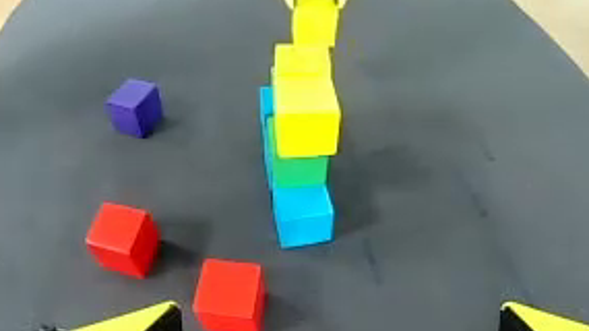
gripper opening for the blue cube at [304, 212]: 3 cm
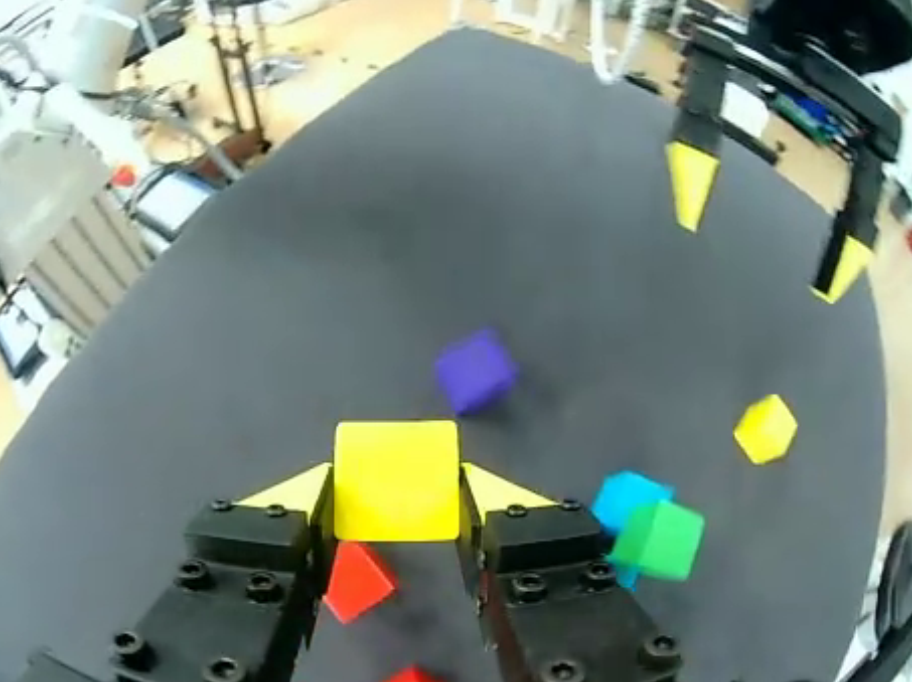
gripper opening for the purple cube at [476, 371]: 4 cm
